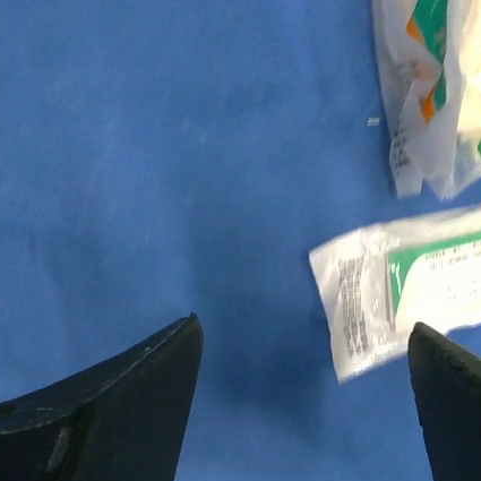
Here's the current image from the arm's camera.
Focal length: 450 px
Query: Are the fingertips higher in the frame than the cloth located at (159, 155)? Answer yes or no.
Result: no
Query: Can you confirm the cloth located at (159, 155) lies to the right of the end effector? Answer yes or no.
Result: no
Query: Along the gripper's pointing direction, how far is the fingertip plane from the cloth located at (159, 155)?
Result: 4.2 cm
